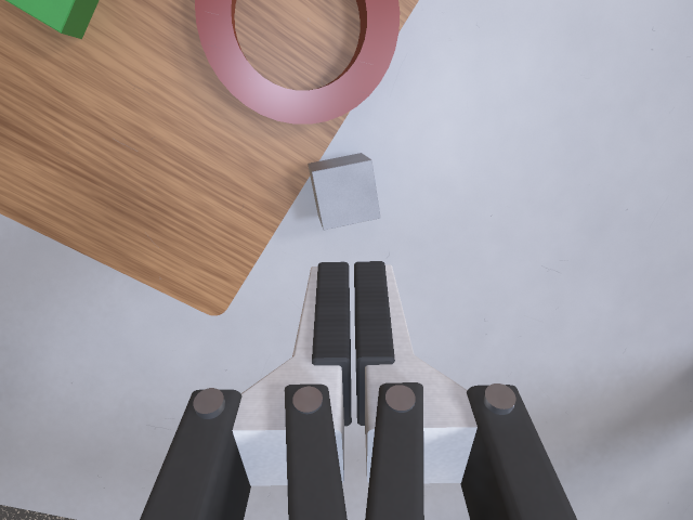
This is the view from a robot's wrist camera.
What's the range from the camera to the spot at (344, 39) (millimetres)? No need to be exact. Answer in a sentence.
Along the camera's viewing axis, the spot at (344, 39) is 291 mm out.
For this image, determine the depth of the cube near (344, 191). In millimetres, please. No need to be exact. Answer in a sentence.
Measured from the camera, the cube near (344, 191) is 285 mm away.
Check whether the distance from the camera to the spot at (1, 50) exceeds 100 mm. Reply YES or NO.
YES
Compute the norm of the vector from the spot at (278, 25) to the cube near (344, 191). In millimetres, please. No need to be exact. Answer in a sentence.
distance from the spot at (278, 25) to the cube near (344, 191) is roughly 108 mm
